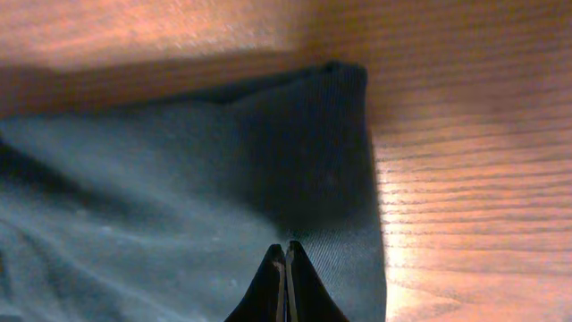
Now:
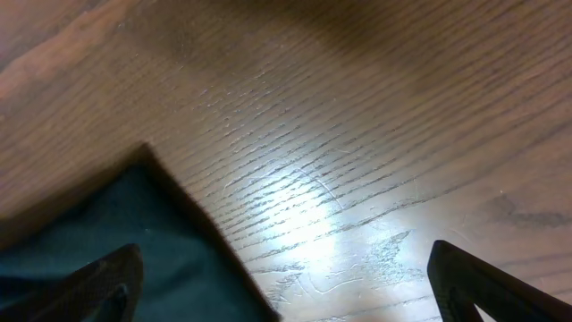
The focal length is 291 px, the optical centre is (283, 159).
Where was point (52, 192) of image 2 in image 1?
[155, 57]
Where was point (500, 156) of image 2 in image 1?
out of view
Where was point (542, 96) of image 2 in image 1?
out of view
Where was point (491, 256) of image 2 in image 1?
out of view
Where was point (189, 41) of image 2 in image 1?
out of view
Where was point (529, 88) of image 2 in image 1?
out of view
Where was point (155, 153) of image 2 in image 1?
[373, 60]
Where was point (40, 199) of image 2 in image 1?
[129, 60]
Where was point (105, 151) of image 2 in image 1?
[290, 24]
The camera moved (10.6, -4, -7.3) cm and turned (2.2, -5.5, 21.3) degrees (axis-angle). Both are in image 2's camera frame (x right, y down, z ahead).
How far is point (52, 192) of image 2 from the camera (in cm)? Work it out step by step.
Same point in image 1: (155, 57)
Lens distortion: small
With the camera's turn undone = (155, 57) rotated by (-2.2, 5.5, -21.3) degrees = (163, 119)
Disparity in x = 163 − 52 = 111 px
Pixels from centre = 163 − 283 = -120 px
Depth = (focal length × move right − pixels from centre × move ahead) ÷ disparity = (291 × 10.6 − (-120) × (-7.3)) ÷ 111 = (3084.6 − 876) ÷ 111 = 2208.6 ÷ 111 = 19.9 cm
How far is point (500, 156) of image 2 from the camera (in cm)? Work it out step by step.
Same point in image 1: out of view, so can't triangulate
Depth by eye ≈ 15.7 cm
